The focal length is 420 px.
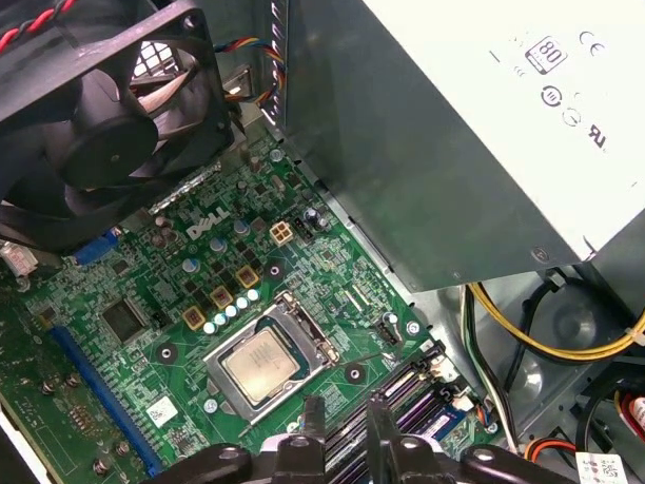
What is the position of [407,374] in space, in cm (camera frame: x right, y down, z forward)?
(4.8, 7.5, 23.5)

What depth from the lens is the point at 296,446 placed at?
108 millimetres

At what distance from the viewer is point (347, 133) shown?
7.38 inches

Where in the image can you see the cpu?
(265,368)

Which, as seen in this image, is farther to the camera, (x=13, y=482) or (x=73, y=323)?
(x=73, y=323)

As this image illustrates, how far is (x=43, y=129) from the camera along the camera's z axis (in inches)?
5.17

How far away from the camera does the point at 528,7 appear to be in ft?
0.413

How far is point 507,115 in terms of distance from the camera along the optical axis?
4.65 inches

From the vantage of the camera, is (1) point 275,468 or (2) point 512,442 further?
(2) point 512,442

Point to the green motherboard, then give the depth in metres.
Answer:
[144,276], 0.235 metres

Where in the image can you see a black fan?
[102,117]

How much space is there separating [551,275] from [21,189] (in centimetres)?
28.5

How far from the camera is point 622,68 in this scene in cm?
12.5

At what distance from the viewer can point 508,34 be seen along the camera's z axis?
12.3 cm

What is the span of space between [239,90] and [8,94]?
0.454 ft

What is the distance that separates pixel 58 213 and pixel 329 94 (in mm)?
121

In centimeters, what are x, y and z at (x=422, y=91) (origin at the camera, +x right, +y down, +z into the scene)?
(3.0, -4.5, 12.4)

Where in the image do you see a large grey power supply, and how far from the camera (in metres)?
(460, 138), 0.123 metres

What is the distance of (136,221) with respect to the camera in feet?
0.771

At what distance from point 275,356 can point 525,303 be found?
16.2 cm
